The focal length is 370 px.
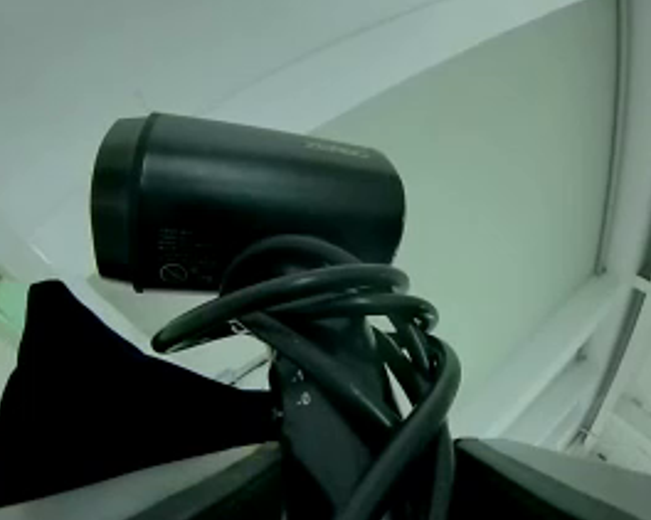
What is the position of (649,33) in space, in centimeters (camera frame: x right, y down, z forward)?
(116.5, -84.7, 93.9)

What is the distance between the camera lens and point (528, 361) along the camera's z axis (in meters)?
1.727

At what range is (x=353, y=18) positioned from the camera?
46.1 cm

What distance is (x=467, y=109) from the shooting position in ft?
2.735

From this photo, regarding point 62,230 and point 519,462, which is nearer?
point 519,462

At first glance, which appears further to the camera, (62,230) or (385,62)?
(385,62)

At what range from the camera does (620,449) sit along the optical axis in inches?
118.75

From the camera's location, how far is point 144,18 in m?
0.352

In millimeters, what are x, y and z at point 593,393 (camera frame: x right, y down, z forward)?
(2450, 1249, 2817)

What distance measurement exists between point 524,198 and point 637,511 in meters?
1.273

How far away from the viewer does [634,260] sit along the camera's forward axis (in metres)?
1.688

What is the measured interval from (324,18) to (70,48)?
308mm

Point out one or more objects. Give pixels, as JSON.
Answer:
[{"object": "black cord", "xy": [361, 370]}]

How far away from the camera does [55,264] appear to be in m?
0.419

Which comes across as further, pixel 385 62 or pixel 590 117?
pixel 590 117

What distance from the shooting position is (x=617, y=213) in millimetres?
1595

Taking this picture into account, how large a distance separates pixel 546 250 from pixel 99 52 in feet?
5.240

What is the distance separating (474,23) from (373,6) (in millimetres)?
214
